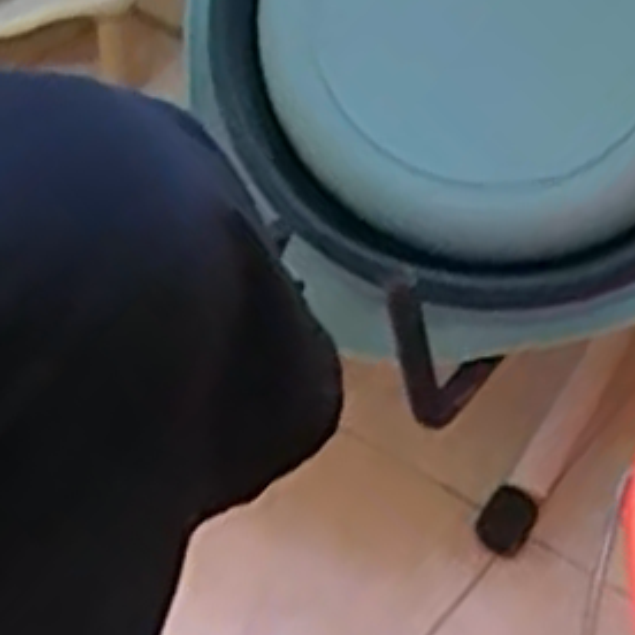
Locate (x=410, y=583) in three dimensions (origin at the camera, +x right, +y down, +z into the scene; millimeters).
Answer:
(55, 154, 850)

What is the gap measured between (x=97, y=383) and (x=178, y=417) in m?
0.04

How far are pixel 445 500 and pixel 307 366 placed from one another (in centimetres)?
41.6

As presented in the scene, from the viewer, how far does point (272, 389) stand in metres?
0.48

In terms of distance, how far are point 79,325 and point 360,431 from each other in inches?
20.27

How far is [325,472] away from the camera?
90.0 centimetres

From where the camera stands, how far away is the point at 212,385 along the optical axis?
1.507ft

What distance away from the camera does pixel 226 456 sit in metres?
0.48

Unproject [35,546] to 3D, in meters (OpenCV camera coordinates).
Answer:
(-0.087, 0.071, 0.466)

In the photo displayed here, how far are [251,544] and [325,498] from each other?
0.190 feet

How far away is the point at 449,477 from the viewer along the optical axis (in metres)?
0.91

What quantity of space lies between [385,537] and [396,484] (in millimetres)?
45

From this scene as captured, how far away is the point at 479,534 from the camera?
0.88m

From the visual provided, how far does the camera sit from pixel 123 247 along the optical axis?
0.42 m

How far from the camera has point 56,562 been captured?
473mm

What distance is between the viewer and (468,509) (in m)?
0.89

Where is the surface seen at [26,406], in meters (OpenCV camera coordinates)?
(-0.084, 0.025, 0.430)

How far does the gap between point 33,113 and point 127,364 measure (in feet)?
0.26
